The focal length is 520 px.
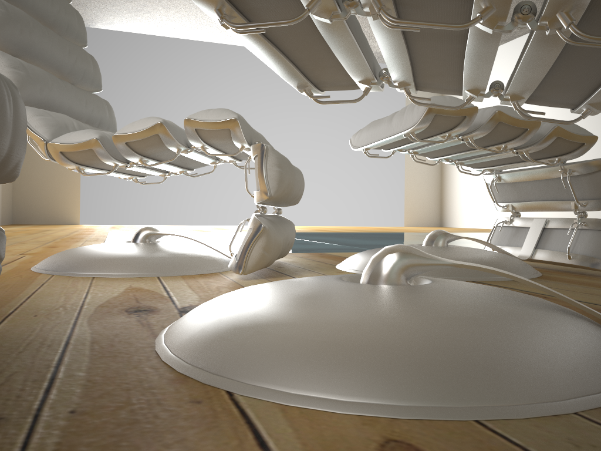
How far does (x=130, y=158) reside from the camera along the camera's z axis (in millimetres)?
1227

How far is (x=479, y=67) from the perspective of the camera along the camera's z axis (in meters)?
0.63

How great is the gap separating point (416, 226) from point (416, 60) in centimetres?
752

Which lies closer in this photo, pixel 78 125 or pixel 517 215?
pixel 78 125

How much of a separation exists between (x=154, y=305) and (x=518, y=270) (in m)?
0.88

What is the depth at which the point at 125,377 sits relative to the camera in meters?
0.45

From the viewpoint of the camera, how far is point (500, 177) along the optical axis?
165 cm

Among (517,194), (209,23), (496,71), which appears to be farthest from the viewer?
(496,71)

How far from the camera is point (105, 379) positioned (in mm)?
450

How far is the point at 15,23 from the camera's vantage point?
127cm

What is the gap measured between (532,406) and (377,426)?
0.12 meters

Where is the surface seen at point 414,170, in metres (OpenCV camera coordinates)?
(1.74, -0.60, 7.98)

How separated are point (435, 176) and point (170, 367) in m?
7.97

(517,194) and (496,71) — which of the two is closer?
(517,194)

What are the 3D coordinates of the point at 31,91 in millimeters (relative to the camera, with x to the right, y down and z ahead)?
(-646, -284, 1251)

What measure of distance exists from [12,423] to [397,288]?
1.24ft

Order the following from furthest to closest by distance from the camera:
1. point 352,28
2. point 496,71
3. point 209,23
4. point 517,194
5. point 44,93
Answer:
point 496,71 → point 209,23 → point 517,194 → point 44,93 → point 352,28

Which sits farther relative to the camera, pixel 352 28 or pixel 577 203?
pixel 577 203

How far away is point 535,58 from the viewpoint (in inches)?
21.9

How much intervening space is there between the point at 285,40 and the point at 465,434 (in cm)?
47

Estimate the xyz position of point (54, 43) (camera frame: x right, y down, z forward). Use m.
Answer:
(-0.68, -0.46, 1.44)

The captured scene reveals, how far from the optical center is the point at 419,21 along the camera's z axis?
46 cm

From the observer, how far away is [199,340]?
51 cm
